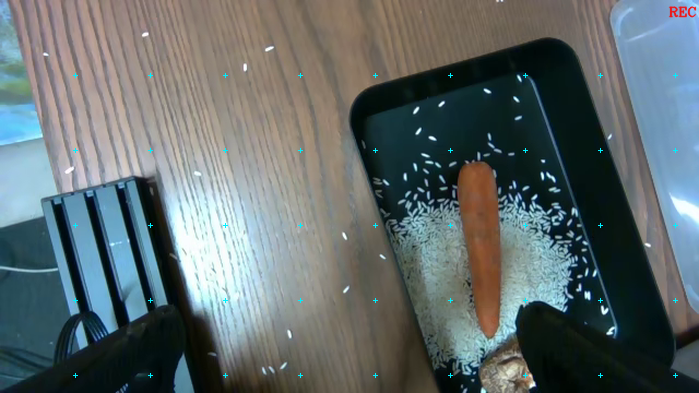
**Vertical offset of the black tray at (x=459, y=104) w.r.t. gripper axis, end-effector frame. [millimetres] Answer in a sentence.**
Moving 13 millimetres up aligns it.

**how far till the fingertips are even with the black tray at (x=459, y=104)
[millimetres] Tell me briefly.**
About 222 millimetres.

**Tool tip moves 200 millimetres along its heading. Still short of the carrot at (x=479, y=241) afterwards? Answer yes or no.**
No.

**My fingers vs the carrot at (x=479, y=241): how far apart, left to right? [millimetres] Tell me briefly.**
Should be 94 millimetres to the right.

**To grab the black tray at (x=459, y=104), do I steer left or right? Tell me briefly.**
right

